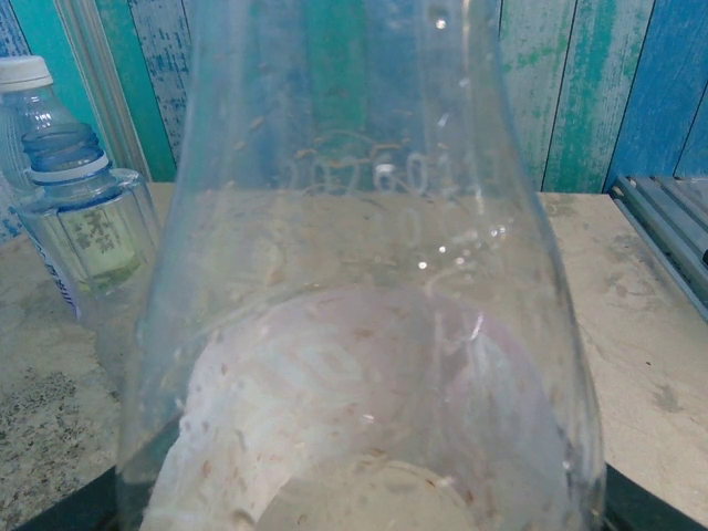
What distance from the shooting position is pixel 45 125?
30.0 cm

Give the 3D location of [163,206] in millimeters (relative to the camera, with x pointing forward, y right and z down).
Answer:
(571, -256, -79)

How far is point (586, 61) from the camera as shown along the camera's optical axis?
51.2 centimetres

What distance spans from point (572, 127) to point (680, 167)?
0.513 ft

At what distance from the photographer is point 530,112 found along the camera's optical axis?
554 millimetres

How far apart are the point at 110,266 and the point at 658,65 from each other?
60.7 cm

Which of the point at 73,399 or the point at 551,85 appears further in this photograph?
the point at 551,85

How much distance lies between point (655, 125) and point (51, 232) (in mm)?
643

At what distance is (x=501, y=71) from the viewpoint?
0.536 m

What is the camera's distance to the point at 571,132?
56.0cm

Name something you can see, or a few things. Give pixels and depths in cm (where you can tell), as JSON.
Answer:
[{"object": "capped bottle", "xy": [24, 74], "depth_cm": 28.0}, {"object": "blue neck ring", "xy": [68, 163]}]

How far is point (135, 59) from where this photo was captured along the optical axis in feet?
2.030

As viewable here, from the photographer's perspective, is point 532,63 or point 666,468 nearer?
point 666,468

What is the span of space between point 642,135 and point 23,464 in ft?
2.294

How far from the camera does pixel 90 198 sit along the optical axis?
0.192m

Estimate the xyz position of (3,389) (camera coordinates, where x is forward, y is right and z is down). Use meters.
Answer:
(0.307, -0.253, 0.089)

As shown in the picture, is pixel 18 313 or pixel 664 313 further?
pixel 18 313

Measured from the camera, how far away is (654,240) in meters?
0.440
